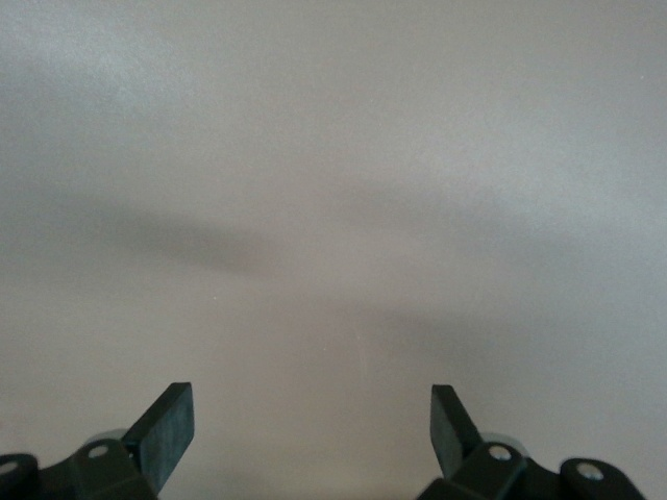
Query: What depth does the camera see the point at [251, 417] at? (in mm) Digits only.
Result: 341
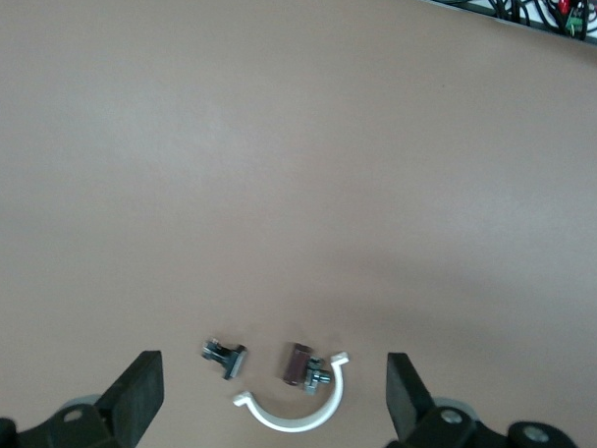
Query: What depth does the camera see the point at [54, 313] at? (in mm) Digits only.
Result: 628
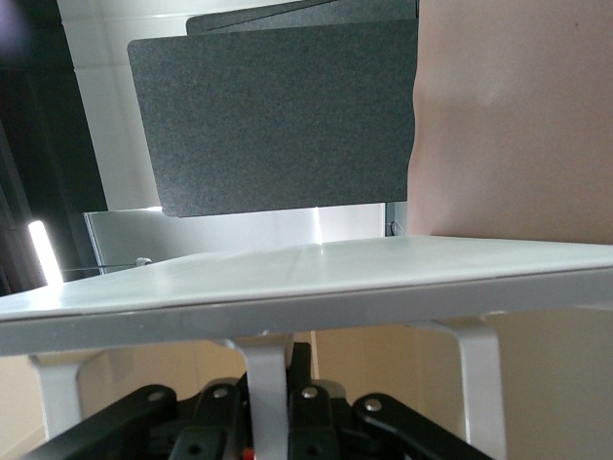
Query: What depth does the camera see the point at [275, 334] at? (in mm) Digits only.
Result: 117
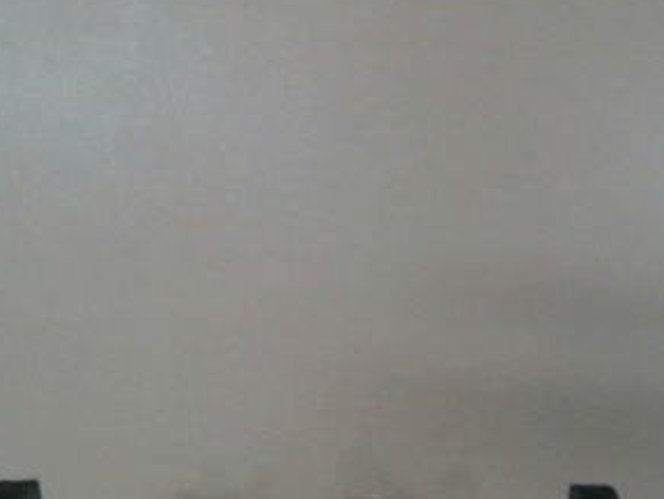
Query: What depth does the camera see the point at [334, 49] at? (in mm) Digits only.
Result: 616
